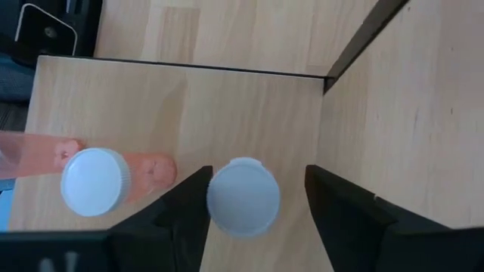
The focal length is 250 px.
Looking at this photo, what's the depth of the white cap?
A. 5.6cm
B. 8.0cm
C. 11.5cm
B
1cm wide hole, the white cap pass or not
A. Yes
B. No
B
